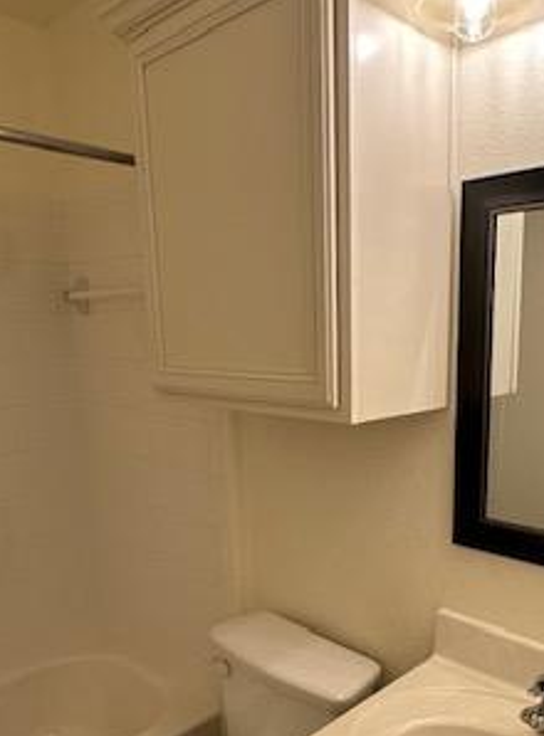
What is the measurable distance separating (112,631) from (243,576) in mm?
808

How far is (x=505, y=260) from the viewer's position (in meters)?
1.19

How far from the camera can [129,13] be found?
1.38 m

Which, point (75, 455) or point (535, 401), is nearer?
point (535, 401)

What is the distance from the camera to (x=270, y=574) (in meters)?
1.67

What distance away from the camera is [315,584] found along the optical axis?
1548 millimetres

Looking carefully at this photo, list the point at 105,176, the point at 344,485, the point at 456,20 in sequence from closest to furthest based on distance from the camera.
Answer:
1. the point at 456,20
2. the point at 344,485
3. the point at 105,176

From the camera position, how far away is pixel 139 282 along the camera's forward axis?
1980mm

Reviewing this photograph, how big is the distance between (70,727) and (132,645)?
0.35 meters

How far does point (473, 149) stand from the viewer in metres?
1.23

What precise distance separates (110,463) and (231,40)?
54.0 inches

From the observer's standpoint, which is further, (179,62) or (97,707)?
(97,707)

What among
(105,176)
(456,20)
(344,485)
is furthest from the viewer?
(105,176)

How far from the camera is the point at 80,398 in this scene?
7.56 feet

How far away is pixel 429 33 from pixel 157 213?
581 mm

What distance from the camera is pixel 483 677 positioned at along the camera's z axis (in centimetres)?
119

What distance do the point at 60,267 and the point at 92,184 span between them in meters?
0.30

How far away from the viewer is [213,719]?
5.76ft

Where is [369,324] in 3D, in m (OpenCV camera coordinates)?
(0.16, -0.06, 1.13)

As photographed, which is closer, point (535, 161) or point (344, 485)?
point (535, 161)

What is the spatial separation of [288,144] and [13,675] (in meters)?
1.86

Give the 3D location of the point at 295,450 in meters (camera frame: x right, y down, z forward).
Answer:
(0.06, 0.20, 1.57)

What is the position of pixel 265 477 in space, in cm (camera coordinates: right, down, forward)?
(-1, 28, 166)
